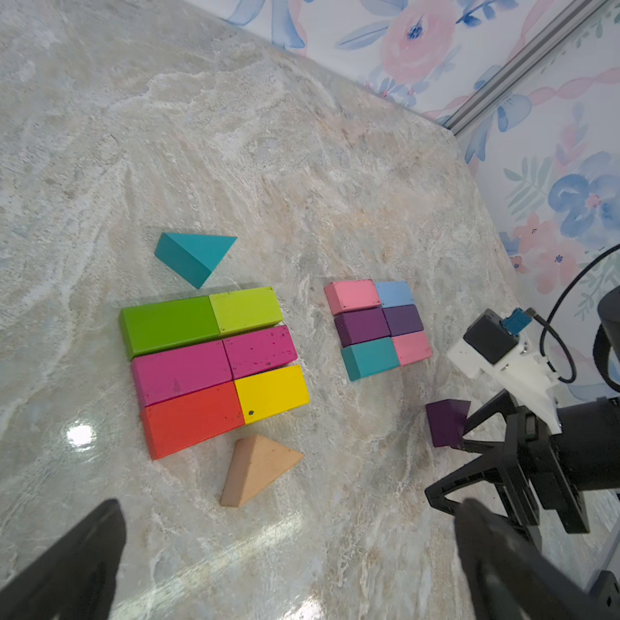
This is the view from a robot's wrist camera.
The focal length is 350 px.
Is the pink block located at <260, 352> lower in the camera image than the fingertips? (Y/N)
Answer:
N
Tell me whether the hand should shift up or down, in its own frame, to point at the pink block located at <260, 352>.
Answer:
down
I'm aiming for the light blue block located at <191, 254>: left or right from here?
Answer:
left
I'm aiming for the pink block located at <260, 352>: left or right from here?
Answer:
left
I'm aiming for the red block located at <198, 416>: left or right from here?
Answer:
left
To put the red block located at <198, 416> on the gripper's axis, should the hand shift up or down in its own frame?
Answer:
down
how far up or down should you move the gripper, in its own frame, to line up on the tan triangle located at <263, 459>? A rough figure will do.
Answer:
down: 9 cm
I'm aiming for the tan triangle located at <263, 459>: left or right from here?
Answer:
left
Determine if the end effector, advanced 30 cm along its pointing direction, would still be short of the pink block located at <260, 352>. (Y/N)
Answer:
N
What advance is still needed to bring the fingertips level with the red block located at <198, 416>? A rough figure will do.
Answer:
11 cm
